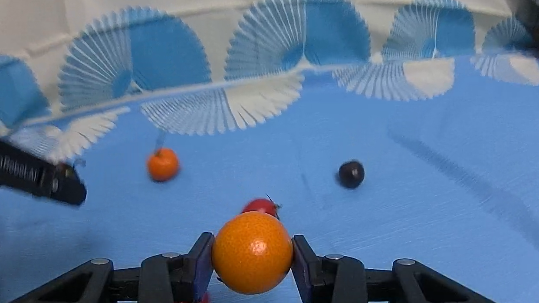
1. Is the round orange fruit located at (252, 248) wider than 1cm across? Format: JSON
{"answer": true}
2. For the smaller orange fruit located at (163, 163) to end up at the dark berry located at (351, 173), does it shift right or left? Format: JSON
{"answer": "right"}
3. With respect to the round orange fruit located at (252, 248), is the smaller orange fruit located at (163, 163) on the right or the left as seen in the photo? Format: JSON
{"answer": "left"}
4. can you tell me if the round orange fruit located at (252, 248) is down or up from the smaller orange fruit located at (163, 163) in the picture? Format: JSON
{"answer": "down"}
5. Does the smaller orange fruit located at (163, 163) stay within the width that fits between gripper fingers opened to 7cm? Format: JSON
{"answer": true}
